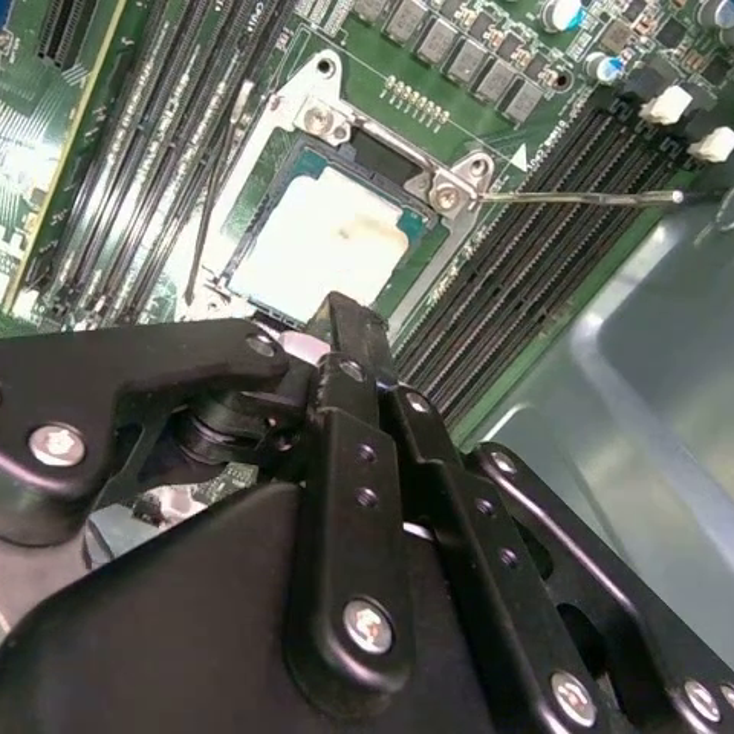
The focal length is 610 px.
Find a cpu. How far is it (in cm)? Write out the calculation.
Position in the image: (331, 236)
Edges: (288, 314), (365, 189)
Size in pixels = sqrt((365 - 288)**2 + (314 - 189)**2) = 147 px
True size ~ 4.9 cm
Distance from the camera = focal length * true size / size in pixels = 610 * 4.9 / 147 = 20.3 cm
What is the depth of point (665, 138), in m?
0.178
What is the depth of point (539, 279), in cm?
20.9
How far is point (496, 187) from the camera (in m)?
0.196
